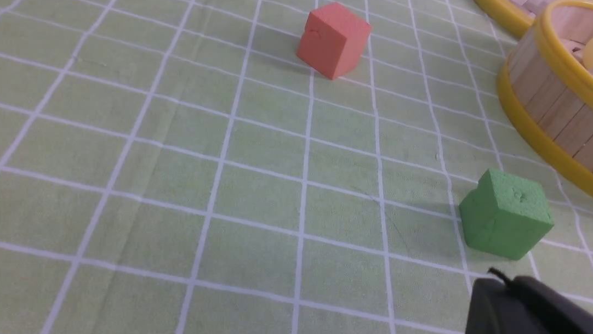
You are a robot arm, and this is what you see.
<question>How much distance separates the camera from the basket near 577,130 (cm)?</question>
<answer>35.7 cm</answer>
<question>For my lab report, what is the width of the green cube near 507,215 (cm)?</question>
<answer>5.2 cm</answer>
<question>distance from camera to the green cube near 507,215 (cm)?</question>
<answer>26.9 cm</answer>
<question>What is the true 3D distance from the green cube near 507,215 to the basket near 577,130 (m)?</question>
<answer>0.135 m</answer>
